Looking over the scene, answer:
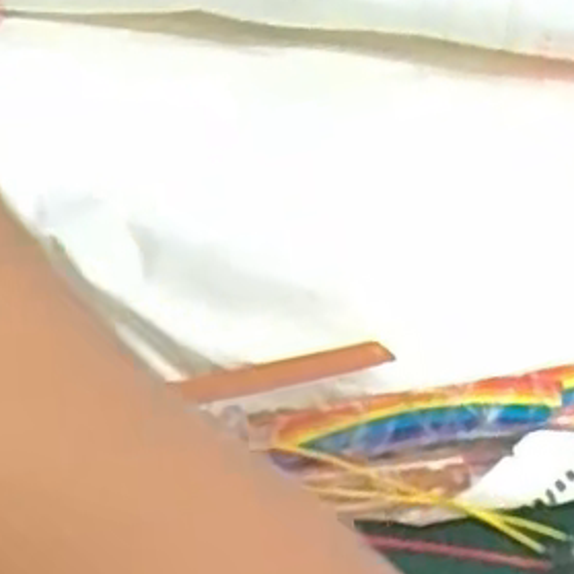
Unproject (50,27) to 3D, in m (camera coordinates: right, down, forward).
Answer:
(-0.081, -0.089, 0.412)

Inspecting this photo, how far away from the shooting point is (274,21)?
0.392 metres

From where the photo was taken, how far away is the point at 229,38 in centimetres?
40.0

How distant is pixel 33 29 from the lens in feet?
1.355

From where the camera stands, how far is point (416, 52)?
15.33 inches

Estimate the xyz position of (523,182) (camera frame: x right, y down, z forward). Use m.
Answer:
(0.073, -0.032, 0.371)

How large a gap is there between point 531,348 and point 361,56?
0.386 feet

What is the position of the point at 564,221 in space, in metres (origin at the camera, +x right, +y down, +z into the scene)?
(0.083, -0.020, 0.359)

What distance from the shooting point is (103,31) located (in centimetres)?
40.9

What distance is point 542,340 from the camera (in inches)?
13.38

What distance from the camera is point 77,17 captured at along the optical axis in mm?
407

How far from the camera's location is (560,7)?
0.365 m

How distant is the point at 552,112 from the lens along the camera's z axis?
1.236 ft
